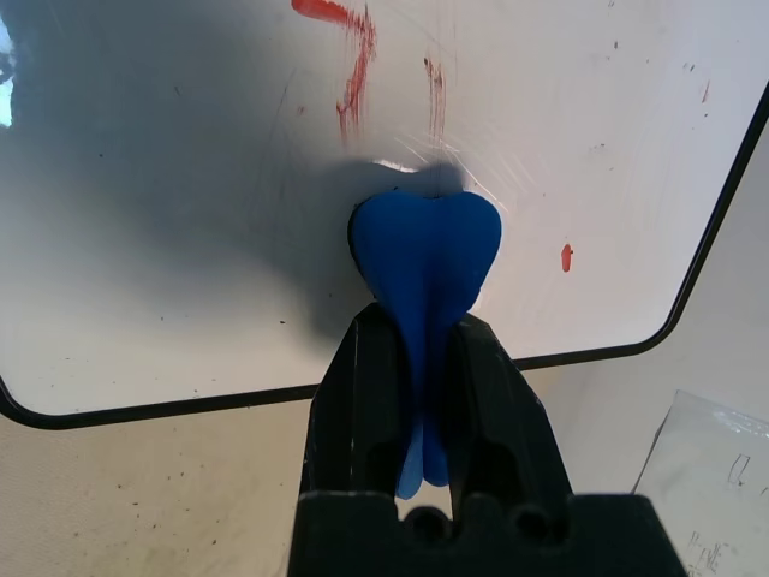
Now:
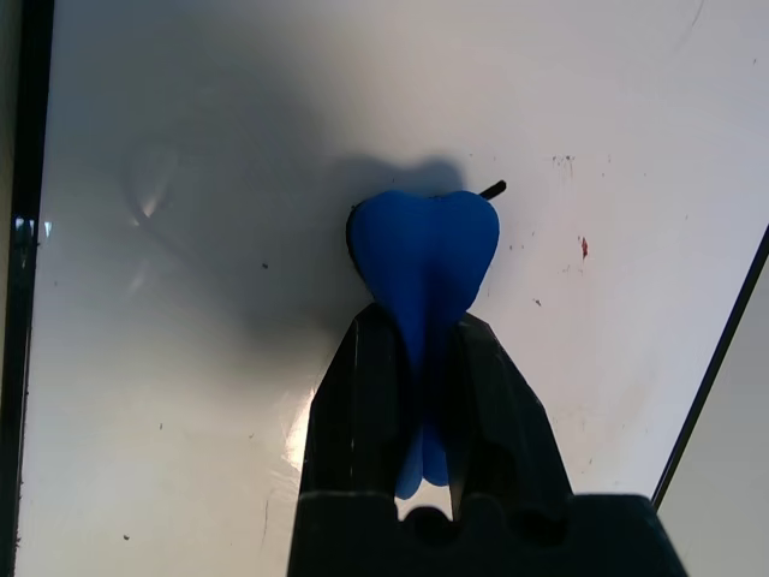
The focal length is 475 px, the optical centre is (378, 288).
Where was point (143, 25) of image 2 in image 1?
out of view
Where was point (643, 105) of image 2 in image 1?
out of view
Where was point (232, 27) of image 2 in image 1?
out of view
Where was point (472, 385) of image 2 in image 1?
on the gripper
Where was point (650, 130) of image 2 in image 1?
out of view
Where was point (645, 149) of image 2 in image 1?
out of view
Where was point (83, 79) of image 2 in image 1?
out of view
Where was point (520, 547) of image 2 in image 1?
on the gripper
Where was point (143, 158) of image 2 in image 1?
out of view
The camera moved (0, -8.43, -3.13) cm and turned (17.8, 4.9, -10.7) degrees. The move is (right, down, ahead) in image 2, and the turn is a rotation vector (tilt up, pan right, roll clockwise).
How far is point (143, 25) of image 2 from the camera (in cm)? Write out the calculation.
Match in image 1: out of view, so can't triangulate
Depth ≈ 9.9 cm
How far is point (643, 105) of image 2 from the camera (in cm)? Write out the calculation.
Match in image 1: out of view, so can't triangulate
Depth ≈ 13.0 cm
